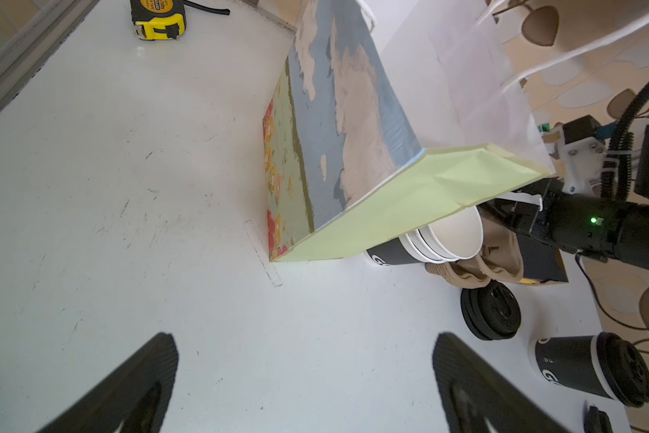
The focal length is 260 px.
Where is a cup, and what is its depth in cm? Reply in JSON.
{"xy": [598, 364], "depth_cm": 38.0}
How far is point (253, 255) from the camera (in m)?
0.335
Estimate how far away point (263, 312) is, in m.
0.316
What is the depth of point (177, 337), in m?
0.275
